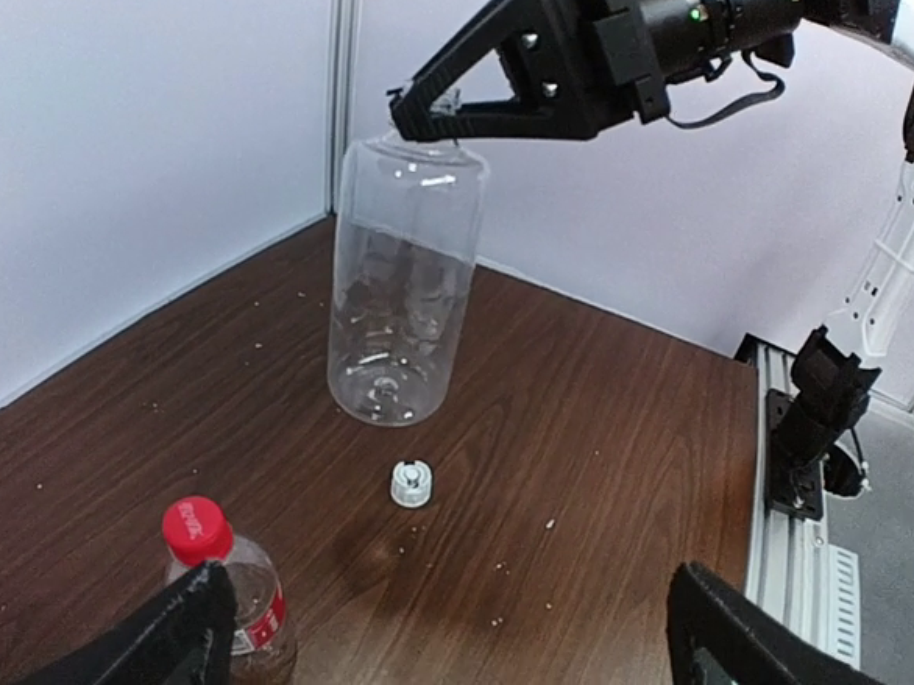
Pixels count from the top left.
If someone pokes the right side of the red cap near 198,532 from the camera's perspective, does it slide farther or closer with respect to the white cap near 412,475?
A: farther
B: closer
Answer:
A
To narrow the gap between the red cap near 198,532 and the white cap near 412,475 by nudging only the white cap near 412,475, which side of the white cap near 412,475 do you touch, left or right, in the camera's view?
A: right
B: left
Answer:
A
